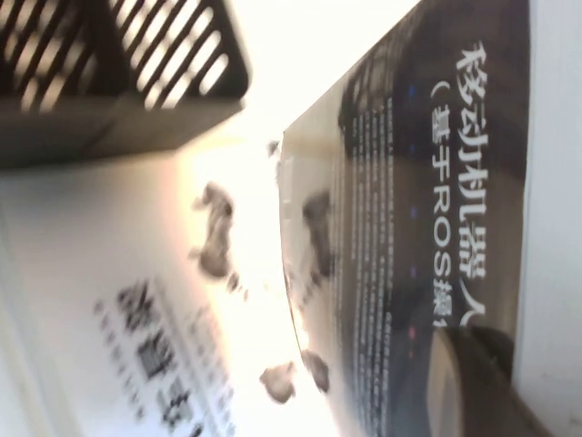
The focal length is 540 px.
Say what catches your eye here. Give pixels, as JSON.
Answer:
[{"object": "book", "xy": [427, 228]}]

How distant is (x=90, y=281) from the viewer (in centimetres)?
27.0

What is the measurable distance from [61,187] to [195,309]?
101 mm

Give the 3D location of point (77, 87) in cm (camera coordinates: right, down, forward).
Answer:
(-12.9, -8.0, 33.1)

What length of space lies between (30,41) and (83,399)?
0.203 meters

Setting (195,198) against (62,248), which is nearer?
(62,248)

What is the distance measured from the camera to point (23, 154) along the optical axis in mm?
243

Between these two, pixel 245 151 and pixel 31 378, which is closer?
pixel 31 378

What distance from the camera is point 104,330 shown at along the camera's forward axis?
269 millimetres

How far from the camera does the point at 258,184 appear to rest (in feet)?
1.321

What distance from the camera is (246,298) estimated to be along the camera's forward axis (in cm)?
35.6

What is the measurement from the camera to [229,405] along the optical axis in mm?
318

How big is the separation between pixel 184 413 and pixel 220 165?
0.164m

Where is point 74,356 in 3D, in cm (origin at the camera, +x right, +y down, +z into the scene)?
(-10.0, 6.2, 25.2)

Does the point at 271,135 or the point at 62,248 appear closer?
the point at 62,248

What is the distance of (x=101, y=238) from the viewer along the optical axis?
28.3cm

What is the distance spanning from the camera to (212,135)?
0.377 m
